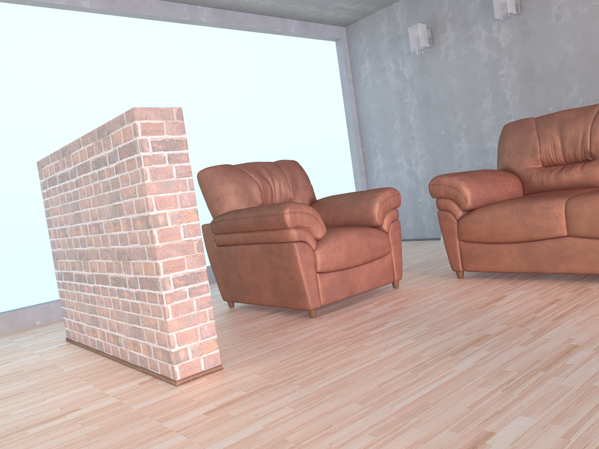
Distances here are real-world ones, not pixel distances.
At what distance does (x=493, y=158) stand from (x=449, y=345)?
10.5ft

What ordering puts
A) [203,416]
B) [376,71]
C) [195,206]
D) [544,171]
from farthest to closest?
[376,71] > [544,171] > [195,206] > [203,416]

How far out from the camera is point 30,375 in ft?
7.92

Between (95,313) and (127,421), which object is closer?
(127,421)

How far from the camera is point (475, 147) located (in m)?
4.87

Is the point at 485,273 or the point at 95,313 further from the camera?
the point at 485,273

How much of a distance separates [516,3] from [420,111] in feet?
4.25

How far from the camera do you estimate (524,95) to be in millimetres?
4464

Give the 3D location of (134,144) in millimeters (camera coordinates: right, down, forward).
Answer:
(-622, -303, 1951)

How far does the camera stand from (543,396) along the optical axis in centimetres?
144

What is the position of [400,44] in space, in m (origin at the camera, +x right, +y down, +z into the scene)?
(1.04, -1.86, 5.35)

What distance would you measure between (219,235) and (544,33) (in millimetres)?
3200

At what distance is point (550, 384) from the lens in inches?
59.3

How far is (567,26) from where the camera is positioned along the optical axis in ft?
13.5

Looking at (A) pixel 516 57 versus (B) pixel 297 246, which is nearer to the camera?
(B) pixel 297 246

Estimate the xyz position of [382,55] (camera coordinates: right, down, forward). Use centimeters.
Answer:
(89, -180, 554)

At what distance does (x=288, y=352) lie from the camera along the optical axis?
2186 millimetres

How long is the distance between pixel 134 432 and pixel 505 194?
8.65ft

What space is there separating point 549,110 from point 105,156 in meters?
3.67

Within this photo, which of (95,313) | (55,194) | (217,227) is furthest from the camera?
(217,227)

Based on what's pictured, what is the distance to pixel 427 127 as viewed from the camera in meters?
5.25

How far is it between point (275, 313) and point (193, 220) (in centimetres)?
112

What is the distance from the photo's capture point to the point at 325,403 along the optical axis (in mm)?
1603
